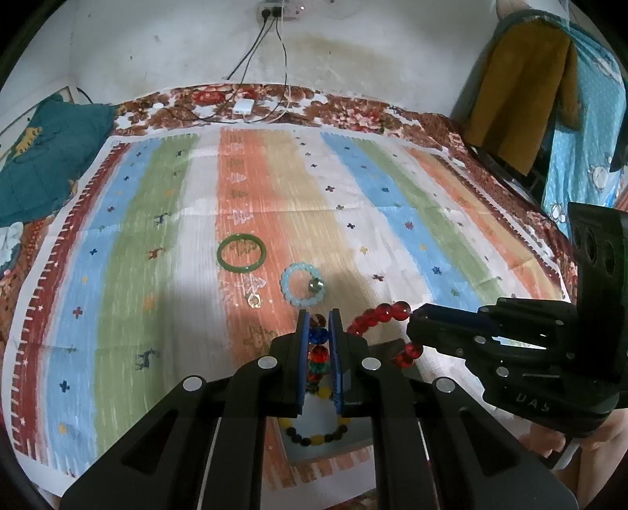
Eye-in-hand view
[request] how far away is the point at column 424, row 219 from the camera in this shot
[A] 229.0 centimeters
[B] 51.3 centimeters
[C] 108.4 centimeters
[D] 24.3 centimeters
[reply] B
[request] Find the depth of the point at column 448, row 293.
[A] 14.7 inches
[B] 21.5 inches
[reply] A
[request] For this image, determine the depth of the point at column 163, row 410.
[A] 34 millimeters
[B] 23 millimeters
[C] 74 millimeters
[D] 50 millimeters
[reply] D
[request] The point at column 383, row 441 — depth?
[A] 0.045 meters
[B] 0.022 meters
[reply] A
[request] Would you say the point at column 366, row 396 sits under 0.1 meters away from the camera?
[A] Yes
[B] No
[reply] A
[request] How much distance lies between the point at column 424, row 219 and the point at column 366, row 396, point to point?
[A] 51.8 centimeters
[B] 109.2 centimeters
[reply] A
